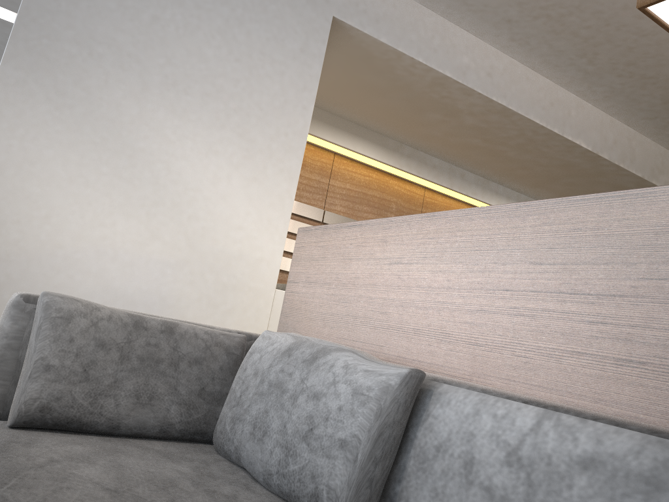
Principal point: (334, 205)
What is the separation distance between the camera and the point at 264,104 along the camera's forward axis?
8.56 ft

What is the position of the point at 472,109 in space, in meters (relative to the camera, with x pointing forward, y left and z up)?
(3.61, -0.86, 0.60)

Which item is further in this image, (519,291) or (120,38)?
(120,38)

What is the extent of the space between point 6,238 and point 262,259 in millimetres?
984

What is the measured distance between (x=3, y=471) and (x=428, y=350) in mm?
859

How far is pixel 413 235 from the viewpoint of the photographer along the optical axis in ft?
4.89

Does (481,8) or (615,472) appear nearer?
(615,472)

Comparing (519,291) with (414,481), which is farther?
(519,291)

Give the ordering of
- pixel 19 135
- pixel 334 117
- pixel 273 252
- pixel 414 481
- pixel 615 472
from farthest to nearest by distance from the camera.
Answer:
pixel 334 117 → pixel 273 252 → pixel 19 135 → pixel 414 481 → pixel 615 472

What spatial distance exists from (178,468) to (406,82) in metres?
2.68

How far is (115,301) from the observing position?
7.21 ft

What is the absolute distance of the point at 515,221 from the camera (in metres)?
1.22

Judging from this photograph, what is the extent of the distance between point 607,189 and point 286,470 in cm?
421

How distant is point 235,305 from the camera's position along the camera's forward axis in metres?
2.45

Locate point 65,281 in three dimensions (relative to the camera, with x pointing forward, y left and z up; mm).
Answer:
(2113, 986, -277)

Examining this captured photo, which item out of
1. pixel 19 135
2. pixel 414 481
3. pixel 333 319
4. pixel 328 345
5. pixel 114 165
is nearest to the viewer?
pixel 414 481

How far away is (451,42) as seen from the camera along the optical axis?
3.27 metres

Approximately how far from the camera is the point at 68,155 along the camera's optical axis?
2.16 m

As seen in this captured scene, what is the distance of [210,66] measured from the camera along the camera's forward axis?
2.49m

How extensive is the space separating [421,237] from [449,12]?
2123 millimetres

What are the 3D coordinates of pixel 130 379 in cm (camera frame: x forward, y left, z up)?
(139, 49, -42)

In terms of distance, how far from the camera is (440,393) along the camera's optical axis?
105 cm

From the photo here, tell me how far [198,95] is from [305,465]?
1758 millimetres
